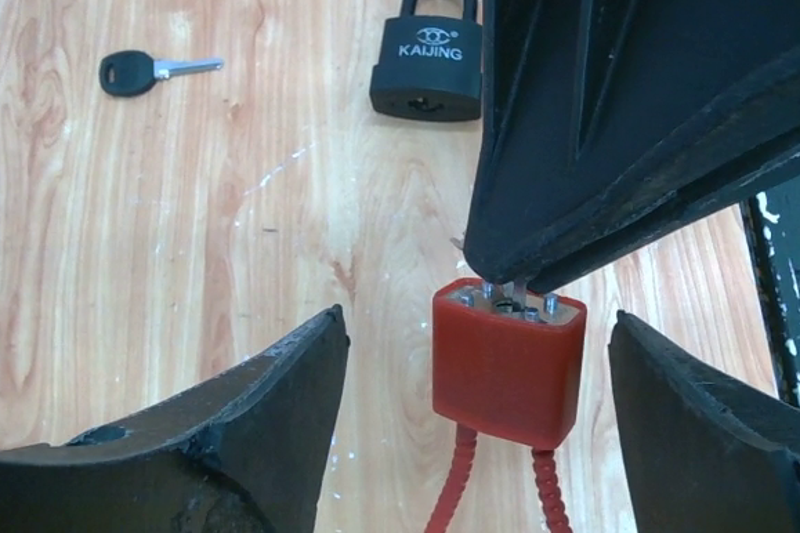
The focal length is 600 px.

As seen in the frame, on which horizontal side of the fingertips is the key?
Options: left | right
left
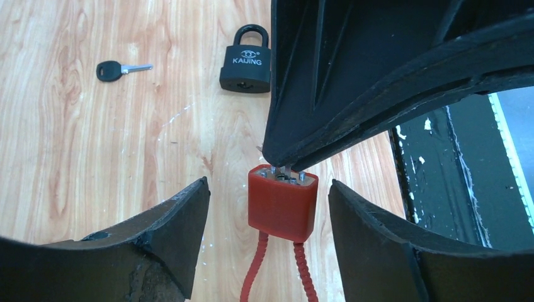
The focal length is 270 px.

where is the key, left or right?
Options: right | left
left
